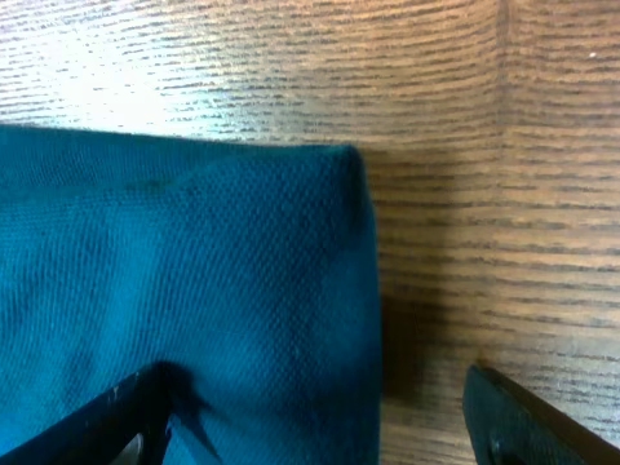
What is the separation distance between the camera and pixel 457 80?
0.286ft

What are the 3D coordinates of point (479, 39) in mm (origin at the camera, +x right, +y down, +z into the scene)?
(35, -40, 85)

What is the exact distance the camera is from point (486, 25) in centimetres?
8.3

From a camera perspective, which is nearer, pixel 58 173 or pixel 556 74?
pixel 556 74

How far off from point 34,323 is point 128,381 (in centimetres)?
3.8

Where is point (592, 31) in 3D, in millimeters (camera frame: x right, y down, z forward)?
(54, -39, 78)

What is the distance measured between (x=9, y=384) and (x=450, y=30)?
13.6cm

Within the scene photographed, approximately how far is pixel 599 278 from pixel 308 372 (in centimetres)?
6.4

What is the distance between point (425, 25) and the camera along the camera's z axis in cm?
8.7

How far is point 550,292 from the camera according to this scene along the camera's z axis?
0.290 feet

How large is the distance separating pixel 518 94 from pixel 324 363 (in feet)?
0.220

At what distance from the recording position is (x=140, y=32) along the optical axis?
110 mm

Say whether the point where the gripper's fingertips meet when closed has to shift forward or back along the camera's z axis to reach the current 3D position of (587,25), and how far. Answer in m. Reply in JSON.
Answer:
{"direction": "back", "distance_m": 0.017}

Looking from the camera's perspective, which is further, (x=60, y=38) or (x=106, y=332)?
(x=60, y=38)

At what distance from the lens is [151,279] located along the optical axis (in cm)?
8.6

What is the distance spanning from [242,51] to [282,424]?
0.278 feet

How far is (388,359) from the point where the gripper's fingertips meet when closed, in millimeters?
18

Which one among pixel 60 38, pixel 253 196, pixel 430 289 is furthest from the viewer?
pixel 60 38

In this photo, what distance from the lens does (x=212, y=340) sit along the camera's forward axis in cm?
8.4

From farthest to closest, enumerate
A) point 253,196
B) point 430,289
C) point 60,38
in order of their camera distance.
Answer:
point 60,38 > point 430,289 > point 253,196

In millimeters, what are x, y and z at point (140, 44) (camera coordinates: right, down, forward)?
(-44, -49, 110)

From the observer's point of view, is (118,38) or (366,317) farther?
(118,38)

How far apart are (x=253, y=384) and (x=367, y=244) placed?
0.035 metres

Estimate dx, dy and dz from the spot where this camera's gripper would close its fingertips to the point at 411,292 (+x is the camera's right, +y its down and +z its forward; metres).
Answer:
(0.020, -0.020, 0.003)

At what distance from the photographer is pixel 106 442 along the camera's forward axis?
6.8cm

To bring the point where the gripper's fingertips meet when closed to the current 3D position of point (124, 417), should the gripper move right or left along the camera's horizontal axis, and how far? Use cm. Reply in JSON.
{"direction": "left", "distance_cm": 3.6}

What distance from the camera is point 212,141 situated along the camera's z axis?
0.107m
